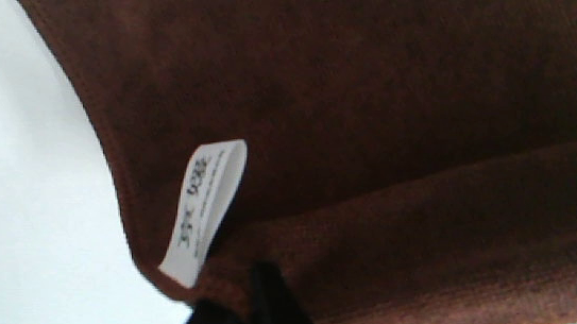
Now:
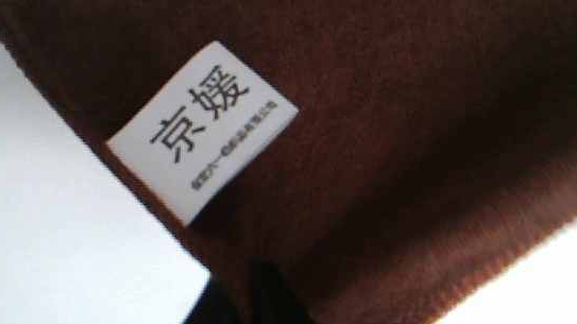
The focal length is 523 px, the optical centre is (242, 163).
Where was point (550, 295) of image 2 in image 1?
out of view
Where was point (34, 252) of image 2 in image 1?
out of view
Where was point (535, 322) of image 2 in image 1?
out of view
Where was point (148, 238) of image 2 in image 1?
out of view
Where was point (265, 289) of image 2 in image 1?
on the gripper
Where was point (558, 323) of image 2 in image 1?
out of view
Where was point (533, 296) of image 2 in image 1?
out of view
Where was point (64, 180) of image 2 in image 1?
out of view
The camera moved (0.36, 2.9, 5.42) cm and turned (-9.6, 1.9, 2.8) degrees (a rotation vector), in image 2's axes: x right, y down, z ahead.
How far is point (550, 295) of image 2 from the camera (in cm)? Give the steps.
Same point in image 1: out of view, so can't triangulate
Depth by eye ≈ 20.4 cm
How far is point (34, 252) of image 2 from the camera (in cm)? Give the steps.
Same point in image 1: out of view, so can't triangulate
Depth by eye ≈ 17.0 cm
